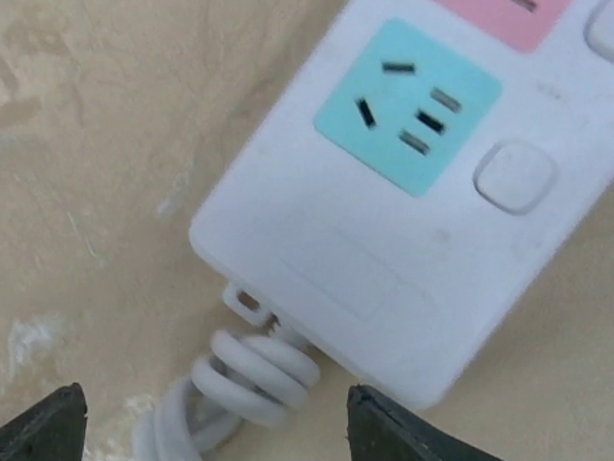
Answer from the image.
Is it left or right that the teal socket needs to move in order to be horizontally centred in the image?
left

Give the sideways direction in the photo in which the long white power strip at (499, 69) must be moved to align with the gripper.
left

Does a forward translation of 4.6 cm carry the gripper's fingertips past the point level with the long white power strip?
nope

